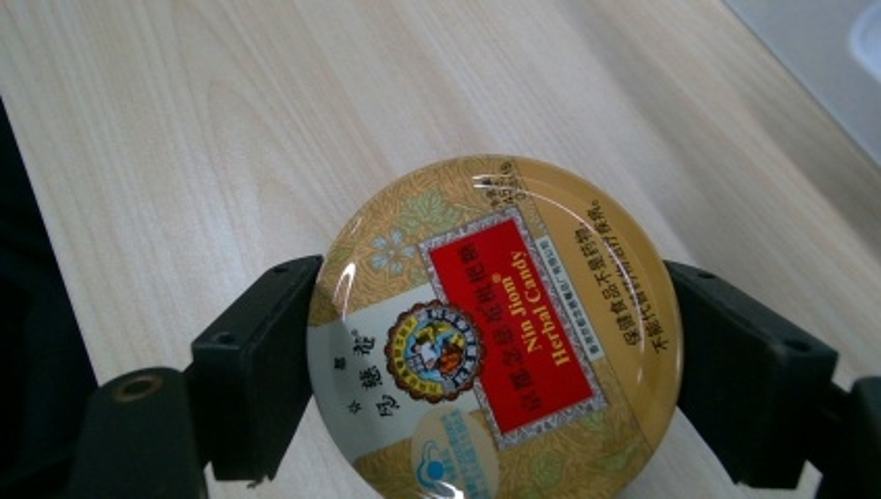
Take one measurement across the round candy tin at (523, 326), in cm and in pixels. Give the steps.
Physical size ≈ 5.9 cm
Opposite edges: (310, 326), (678, 326)
Size in pixels = 678 − 310 = 368 px
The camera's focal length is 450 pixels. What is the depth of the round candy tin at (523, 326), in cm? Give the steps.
Depth = focal length × physical size ÷ size in pixels = 450 × 5.9 ÷ 368 = 7.2 cm
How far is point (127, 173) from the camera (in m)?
0.148
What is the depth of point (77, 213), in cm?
14.6
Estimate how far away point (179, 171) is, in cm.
14.7
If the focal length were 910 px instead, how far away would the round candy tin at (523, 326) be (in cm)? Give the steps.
Depth = focal length × physical size ÷ size in pixels = 910 × 5.9 ÷ 368 = 14.6 cm
